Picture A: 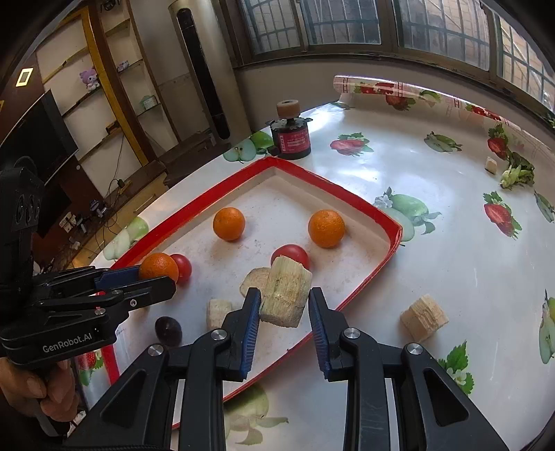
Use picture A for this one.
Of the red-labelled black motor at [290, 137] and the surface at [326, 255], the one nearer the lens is the surface at [326, 255].
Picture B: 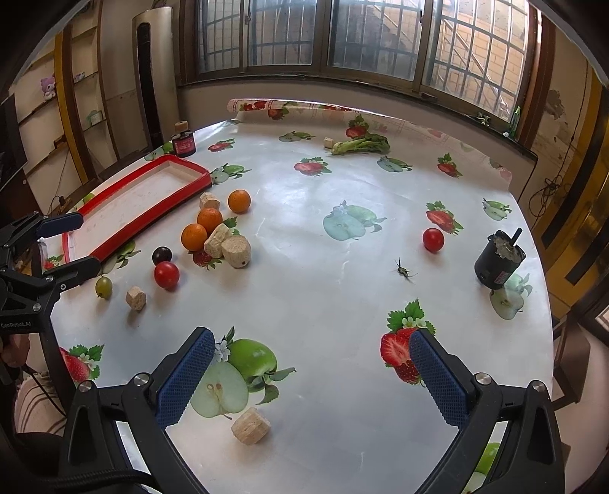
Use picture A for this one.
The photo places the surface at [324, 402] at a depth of 11.9 centimeters.
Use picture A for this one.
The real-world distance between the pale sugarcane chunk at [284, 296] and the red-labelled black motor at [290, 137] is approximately 25.7 centimeters.
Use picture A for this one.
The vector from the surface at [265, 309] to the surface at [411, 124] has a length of 47.8 centimeters.
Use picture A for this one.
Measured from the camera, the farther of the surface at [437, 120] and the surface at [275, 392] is the surface at [437, 120].
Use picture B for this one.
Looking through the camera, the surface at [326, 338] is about 21.7 centimeters away.
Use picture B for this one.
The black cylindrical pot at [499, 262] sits 23.5 centimeters from the camera.
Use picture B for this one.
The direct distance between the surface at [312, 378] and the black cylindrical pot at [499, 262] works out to 27.1 centimeters.
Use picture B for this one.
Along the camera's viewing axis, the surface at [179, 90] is 149.8 centimeters out.
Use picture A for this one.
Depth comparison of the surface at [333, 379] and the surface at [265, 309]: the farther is the surface at [265, 309].
